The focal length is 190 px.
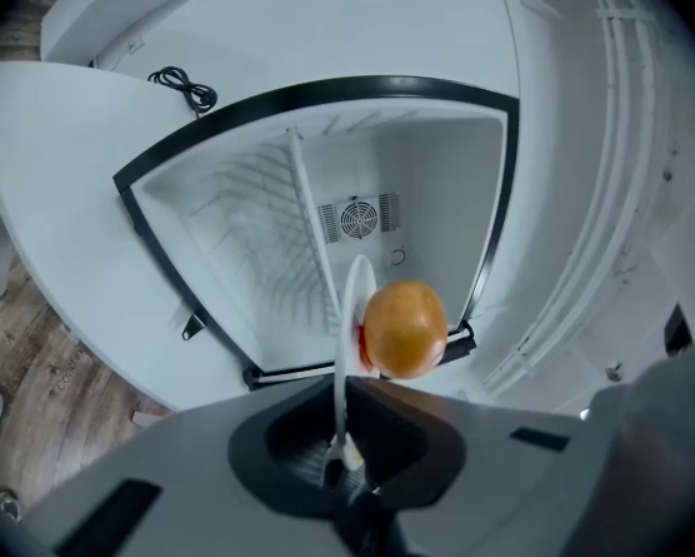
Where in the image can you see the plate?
(348, 321)

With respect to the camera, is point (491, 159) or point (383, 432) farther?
point (491, 159)

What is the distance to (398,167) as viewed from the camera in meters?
0.348

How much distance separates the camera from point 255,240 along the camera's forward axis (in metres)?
0.387

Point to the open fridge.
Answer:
[320, 234]

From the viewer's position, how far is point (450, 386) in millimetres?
2341

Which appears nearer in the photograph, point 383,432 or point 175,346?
point 383,432

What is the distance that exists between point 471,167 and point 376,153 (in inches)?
7.24

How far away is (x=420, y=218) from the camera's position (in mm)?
392

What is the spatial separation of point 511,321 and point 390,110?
2.494 metres

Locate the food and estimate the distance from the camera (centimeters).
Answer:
(405, 327), 12.7 centimeters

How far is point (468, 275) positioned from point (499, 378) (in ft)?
9.112

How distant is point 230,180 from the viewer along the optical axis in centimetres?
30.1

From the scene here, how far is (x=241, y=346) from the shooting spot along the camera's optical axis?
28.5cm

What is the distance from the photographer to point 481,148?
0.603 ft

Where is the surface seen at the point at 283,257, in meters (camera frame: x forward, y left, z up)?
(0.428, 0.151, 0.051)

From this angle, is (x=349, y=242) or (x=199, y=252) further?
(x=349, y=242)

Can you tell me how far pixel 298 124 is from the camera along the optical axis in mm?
144

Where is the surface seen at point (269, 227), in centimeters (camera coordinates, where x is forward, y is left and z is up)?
(37.8, 16.6, 11.0)

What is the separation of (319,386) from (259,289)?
0.368 metres
